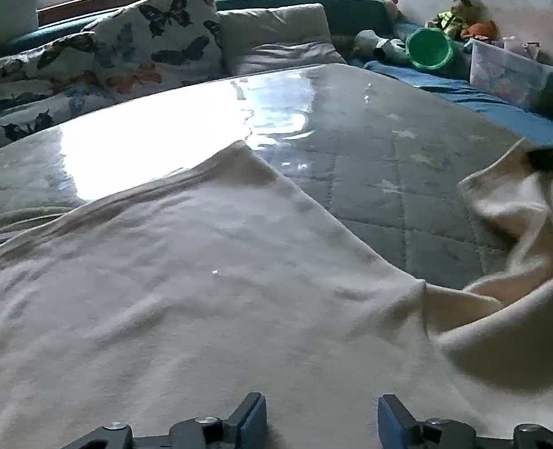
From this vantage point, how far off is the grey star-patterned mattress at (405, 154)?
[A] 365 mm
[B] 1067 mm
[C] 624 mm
A
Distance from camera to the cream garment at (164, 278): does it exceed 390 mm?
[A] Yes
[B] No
B
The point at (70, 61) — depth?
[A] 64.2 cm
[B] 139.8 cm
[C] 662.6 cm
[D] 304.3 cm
B
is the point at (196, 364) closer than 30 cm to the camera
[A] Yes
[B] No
A
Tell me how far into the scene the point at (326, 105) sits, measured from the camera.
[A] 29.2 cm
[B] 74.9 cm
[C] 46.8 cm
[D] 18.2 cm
C
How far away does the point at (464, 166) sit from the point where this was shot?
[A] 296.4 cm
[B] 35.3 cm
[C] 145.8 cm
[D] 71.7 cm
B
